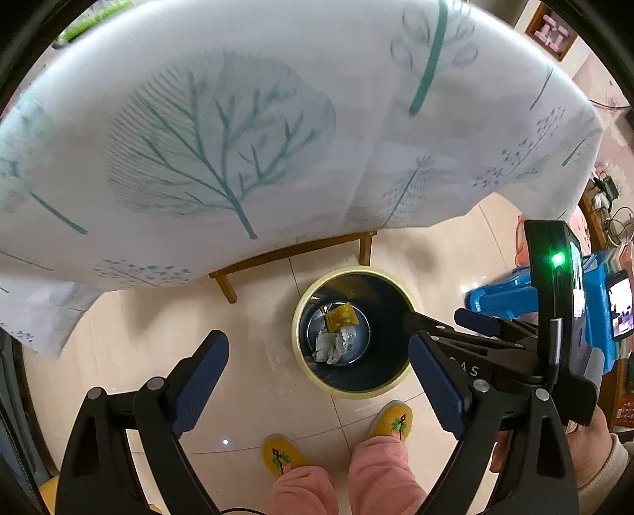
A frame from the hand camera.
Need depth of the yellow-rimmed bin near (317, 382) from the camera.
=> around 378 millimeters
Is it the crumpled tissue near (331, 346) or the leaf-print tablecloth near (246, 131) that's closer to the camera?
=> the leaf-print tablecloth
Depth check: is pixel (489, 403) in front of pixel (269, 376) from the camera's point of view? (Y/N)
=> Y
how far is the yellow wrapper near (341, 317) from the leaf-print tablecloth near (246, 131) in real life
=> around 592 millimeters
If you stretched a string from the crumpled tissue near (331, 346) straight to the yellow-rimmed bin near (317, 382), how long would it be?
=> around 219 millimeters
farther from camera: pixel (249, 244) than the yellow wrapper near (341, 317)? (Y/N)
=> N
